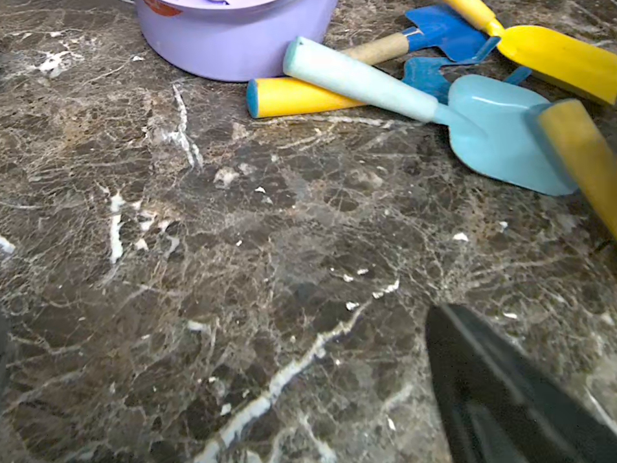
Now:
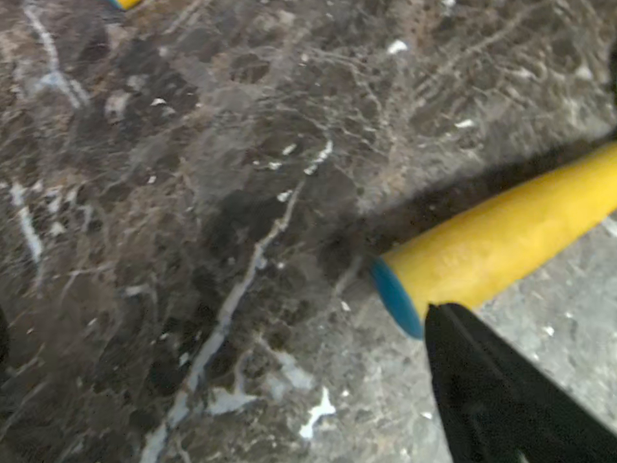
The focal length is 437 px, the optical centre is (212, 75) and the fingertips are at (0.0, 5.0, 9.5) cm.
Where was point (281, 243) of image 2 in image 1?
[342, 343]
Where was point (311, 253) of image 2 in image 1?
[367, 364]
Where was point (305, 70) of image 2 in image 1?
[385, 220]
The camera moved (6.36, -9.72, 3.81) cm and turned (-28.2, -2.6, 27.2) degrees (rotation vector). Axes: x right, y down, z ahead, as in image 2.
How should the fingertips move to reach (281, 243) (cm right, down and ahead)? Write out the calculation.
Match in image 1: (342, 343)
Lens distortion: small
Corrected for the turn = (342, 343) rotated by (28.2, 2.6, -27.2) degrees = (397, 29)
Parallax in y = 29 - 243 = -214 px
Pixels from centre = 29 - 75 = -46 px
Depth = (focal length * move down - pixels from centre * move ahead) / parallax = (437 * (-9.72) - (-46) * 3.81) / (-214) = (-4247.64 - (-175.26)) / (-214) = -4072.38 / (-214) = 19.0 cm
Right of the camera ≈ 3.0 cm
Down from the camera ≈ 6.9 cm
Offset = (right, down, depth) - fingertips = (3.0, 6.9, 19.0) - (0.0, 5.0, 9.5) = (3.0, 1.9, 9.5) cm
Between the fingers? no
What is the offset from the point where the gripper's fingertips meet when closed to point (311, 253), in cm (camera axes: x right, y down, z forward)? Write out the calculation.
Match in image 1: (367, 364)
Lens distortion: small
Corrected for the turn = (367, 364) rotated by (28.2, 2.6, -27.2) degrees = (423, 35)
Parallax in y = 35 - 253 = -218 px
Pixels from centre = 35 - 75 = -40 px
Depth = (focal length * move down - pixels from centre * move ahead) / parallax = (437 * (-9.72) - (-40) * 3.81) / (-218) = (-4247.64 - (-152.4)) / (-218) = -4095.24 / (-218) = 18.8 cm
Right of the camera ≈ 4.3 cm
Down from the camera ≈ 7.2 cm
Offset = (right, down, depth) - fingertips = (4.3, 7.2, 18.8) - (0.0, 5.0, 9.5) = (4.3, 2.2, 9.3) cm
Between the fingers? no
